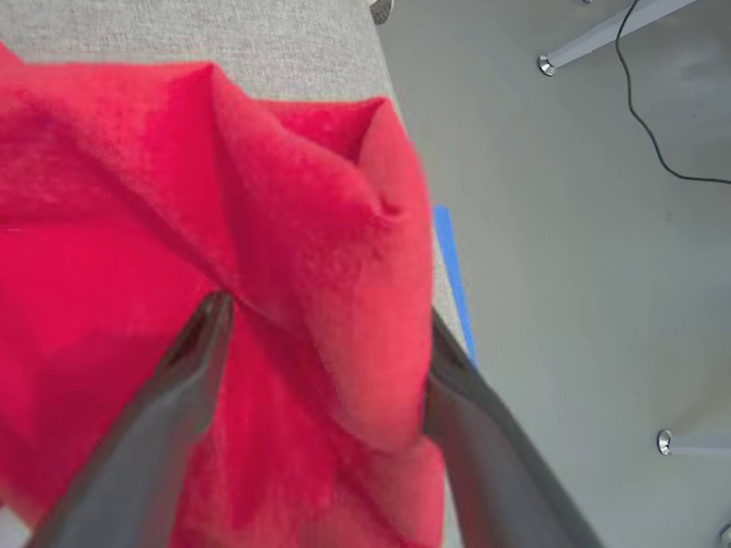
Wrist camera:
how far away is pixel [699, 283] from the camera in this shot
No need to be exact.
Around 107 centimeters.
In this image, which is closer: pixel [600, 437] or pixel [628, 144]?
That would be pixel [600, 437].
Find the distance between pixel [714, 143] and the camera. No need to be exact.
About 114 centimeters.
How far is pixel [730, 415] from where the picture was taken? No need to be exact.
Roughly 102 centimeters.
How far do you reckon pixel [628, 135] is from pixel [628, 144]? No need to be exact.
roughly 2 centimeters
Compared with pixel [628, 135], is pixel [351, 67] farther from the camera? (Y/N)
N.
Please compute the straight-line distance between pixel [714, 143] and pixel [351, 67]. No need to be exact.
Around 125 centimeters.
